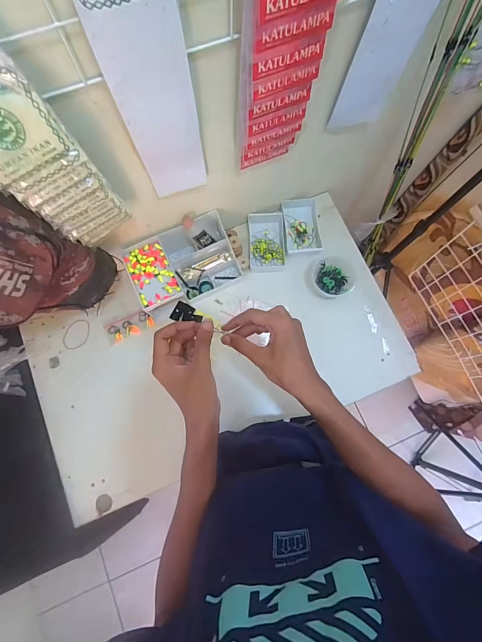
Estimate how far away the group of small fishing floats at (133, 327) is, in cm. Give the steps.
Opposite edges: (107, 335), (153, 317)
Actual span ≈ 11.3 cm
Span in the image = √((153 - 107)² + (335 - 317)²) = 49 px
Focal length ≈ 310 px
Depth = focal length · actual span / span in the image = 310 · 11.3 / 49 = 71.5 cm
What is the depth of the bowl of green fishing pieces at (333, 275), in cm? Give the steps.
Opposite edges: (311, 277), (353, 277)
Actual span ≈ 9.7 cm
Span in the image = 353 - 311 = 42 px
Depth = focal length · actual span / span in the image = 310 · 9.7 / 42 = 71.6 cm
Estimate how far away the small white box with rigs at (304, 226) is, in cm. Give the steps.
Opposite edges: (298, 199), (305, 252)
Actual span ≈ 13.1 cm
Span in the image = √((305 - 298)² + (252 - 199)²) = 53 px
Depth = focal length · actual span / span in the image = 310 · 13.1 / 53 = 76.6 cm
